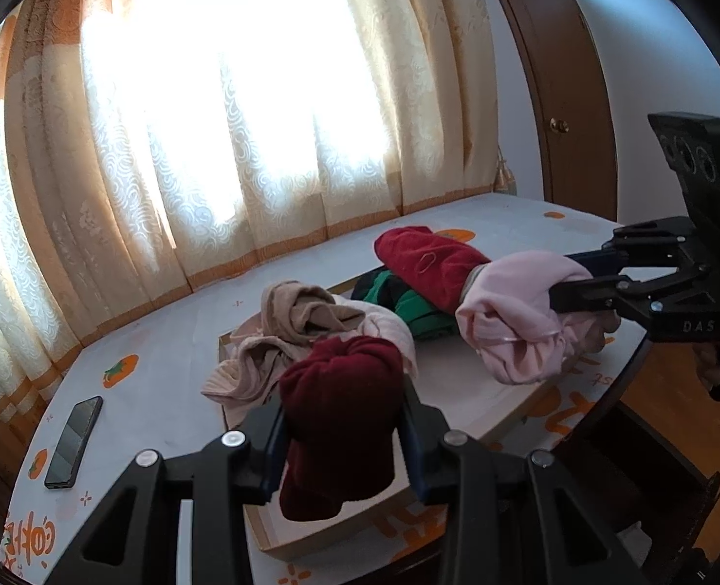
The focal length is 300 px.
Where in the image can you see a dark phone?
(73, 435)

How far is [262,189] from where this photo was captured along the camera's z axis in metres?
0.527

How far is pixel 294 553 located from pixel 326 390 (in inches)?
4.68

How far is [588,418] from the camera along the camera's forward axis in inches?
6.14

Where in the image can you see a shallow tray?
(499, 414)

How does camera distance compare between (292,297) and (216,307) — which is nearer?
(292,297)

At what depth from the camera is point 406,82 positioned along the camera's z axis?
0.525 meters

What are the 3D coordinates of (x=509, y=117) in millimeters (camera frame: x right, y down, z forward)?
(470, -548, 725)

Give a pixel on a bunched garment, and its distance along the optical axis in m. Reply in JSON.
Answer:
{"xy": [339, 412], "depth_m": 0.087}

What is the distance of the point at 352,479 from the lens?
0.091 metres

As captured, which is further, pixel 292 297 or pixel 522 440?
pixel 292 297

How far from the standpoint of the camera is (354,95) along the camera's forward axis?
0.523 metres

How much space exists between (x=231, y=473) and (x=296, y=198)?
567 millimetres

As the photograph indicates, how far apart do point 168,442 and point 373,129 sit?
2.106ft

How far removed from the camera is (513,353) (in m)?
0.151

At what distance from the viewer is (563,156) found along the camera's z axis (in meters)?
0.864

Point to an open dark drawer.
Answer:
(646,466)

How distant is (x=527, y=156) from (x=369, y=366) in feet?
3.378

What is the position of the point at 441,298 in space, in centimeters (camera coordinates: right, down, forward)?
(6.7, 0.4, 24.0)

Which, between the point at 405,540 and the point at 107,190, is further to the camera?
the point at 107,190

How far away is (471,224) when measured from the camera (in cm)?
54.4
